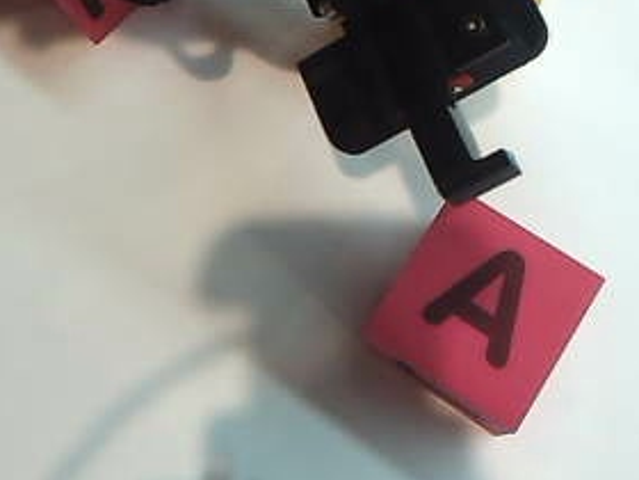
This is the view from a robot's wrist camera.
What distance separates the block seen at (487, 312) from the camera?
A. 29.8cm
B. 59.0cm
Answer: A. 29.8cm
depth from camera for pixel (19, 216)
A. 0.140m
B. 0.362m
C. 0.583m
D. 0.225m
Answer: B. 0.362m
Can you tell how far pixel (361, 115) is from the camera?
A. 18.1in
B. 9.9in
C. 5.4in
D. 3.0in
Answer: B. 9.9in
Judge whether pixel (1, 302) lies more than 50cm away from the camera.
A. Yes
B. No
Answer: B. No
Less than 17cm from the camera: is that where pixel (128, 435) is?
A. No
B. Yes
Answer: A. No
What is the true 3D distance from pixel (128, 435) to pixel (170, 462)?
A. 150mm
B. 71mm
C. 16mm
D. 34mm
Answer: C. 16mm
